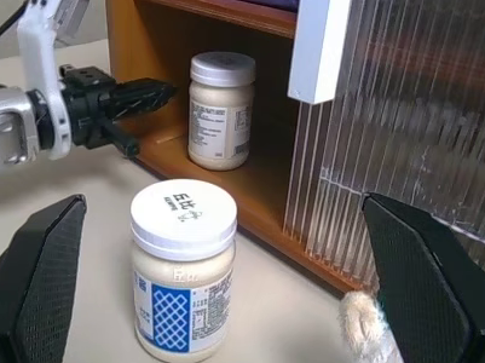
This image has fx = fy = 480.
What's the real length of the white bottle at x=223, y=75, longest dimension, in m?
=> 0.096 metres
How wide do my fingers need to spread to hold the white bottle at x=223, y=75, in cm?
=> 4.9 centimetres
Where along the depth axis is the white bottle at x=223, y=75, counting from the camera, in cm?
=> 36.3 centimetres
